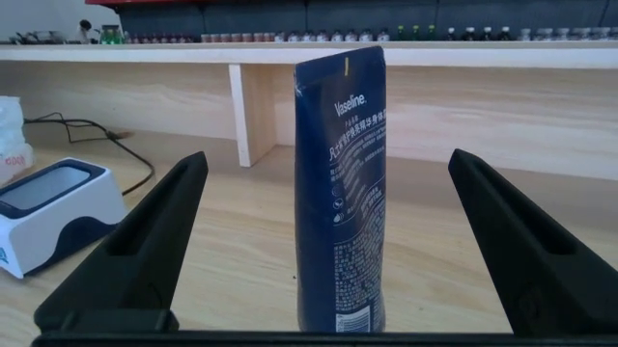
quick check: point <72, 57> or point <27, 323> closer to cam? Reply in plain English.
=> Point <27, 323> is closest.
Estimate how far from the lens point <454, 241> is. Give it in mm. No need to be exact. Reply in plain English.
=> Around 328 mm.
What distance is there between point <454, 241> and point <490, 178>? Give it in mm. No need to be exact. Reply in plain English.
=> Around 259 mm.
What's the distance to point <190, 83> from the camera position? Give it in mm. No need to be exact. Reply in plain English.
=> 602 mm or so.
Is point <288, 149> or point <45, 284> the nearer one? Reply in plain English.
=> Should be point <45, 284>.
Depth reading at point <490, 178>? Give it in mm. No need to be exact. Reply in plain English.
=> Maybe 97 mm.
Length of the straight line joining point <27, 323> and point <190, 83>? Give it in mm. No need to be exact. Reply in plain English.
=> Best guess: 453 mm.
